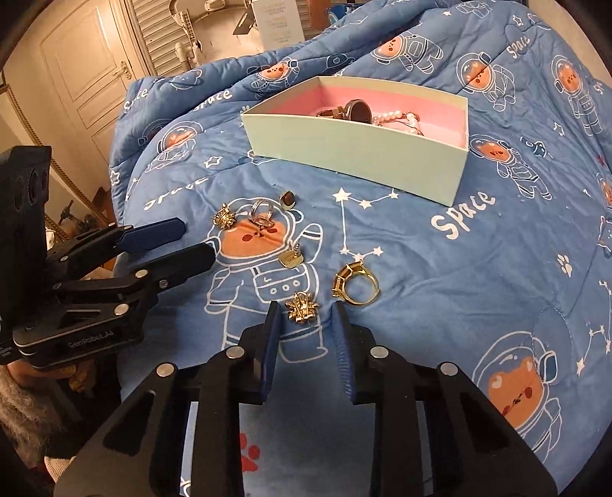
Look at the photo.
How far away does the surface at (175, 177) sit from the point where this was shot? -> 226 mm
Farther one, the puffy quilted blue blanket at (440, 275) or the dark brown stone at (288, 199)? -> the dark brown stone
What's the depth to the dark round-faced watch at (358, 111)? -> 210 mm
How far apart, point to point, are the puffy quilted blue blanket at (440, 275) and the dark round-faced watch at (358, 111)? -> 182 mm
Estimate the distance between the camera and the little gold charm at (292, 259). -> 144 mm
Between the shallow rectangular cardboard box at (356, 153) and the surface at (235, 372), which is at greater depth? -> the shallow rectangular cardboard box at (356, 153)
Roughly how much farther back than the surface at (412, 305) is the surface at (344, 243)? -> 32 mm
